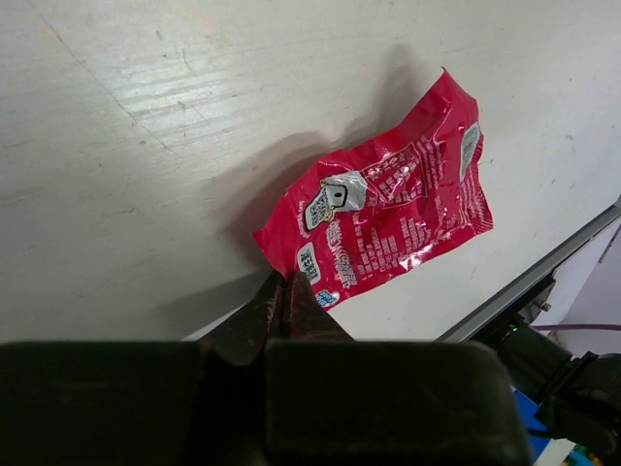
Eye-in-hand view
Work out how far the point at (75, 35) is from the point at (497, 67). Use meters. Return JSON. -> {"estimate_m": 0.168}
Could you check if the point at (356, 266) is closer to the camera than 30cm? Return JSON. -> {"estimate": true}
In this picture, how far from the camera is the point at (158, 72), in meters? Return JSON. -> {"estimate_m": 0.089}
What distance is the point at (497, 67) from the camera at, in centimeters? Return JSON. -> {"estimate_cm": 17.1}
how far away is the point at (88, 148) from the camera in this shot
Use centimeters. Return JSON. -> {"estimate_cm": 8.8}
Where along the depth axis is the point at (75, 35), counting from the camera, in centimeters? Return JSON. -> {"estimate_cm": 7.6}
